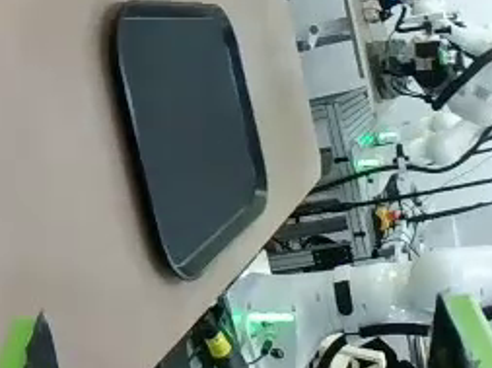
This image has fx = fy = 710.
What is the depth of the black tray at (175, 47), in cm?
76.3
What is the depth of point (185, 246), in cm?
67.8
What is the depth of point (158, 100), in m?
0.693
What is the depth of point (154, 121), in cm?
67.6
